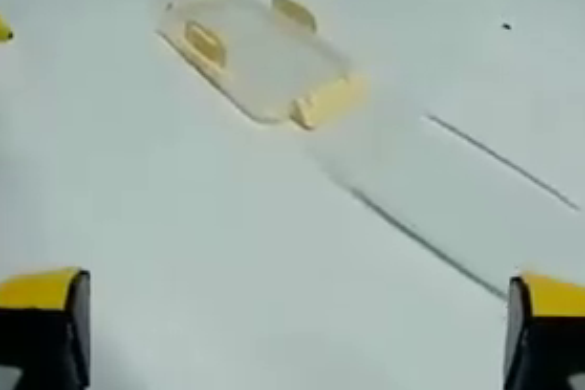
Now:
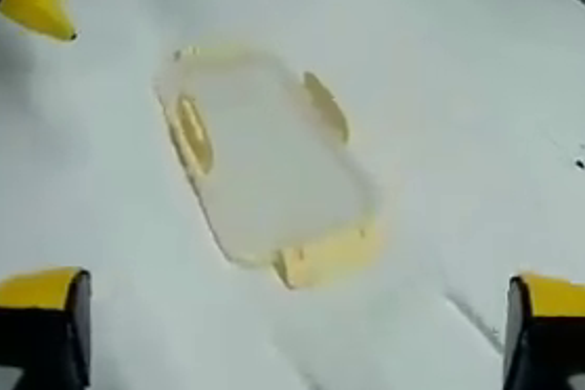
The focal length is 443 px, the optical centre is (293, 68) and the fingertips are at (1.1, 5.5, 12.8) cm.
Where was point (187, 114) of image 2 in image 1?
[197, 33]
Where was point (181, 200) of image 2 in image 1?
[207, 94]
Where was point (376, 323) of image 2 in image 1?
[380, 141]
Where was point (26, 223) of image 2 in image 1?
[99, 153]
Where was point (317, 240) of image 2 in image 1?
[317, 90]
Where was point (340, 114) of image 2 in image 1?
[308, 13]
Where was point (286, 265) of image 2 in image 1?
[301, 112]
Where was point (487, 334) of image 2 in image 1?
[468, 140]
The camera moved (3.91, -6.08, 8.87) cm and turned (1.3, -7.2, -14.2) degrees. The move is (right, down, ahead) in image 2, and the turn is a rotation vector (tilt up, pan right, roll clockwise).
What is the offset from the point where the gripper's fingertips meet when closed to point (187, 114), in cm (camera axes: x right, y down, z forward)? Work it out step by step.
In image 1: (197, 33)
Lens distortion: small
With the camera's turn undone = (197, 33) rotated by (-1.3, 7.2, 14.2) degrees = (264, 28)
Disparity in y = 28 - 114 = -86 px
Pixels from centre = 28 - 68 = -40 px
Depth = (focal length * move down - pixels from centre * move ahead) / disparity = (443 * (-6.08) - (-40) * 8.87) / (-86) = (-2693.44 - (-354.8)) / (-86) = -2338.64 / (-86) = 27.2 cm
Right of the camera ≈ -6.7 cm
Down from the camera ≈ 2.9 cm
Offset = (right, down, depth) - fingertips = (-6.7, 2.9, 27.2) - (1.1, 5.5, 12.8) = (-7.8, -2.6, 14.4) cm
Is that point where the fingertips would close? no
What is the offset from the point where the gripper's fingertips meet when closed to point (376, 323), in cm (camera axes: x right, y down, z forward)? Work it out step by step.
In image 1: (380, 141)
Lens distortion: too large to triangulate
Estimated depth ≈ 20.8 cm
Right of the camera ≈ 4.5 cm
Down from the camera ≈ 13.8 cm
Offset = (right, down, depth) - fingertips = (4.5, 13.8, 20.8) - (1.1, 5.5, 12.8) = (3.4, 8.3, 8.0) cm
Is that point where the fingertips would close? no
